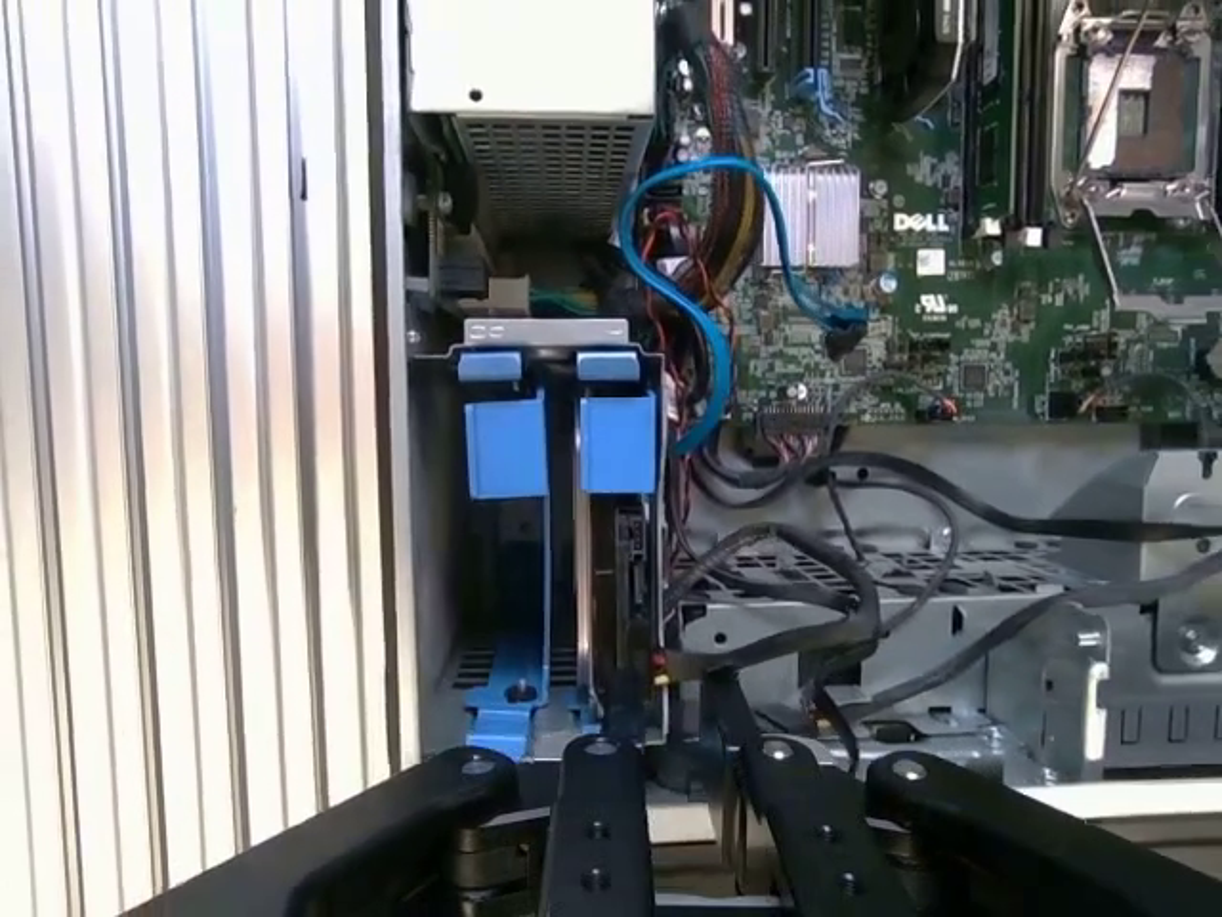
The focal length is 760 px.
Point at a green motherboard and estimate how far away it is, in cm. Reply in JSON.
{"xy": [1007, 319], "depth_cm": 35.4}
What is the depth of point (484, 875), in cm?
10.0
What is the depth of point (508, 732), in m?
0.21
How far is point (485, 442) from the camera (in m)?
0.20
